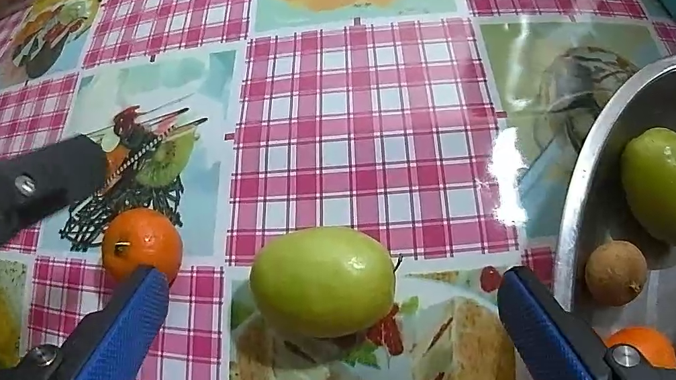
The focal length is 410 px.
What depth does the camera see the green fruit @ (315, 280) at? About 12.5 cm.
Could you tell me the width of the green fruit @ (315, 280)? Somewhere near 4.9 cm.
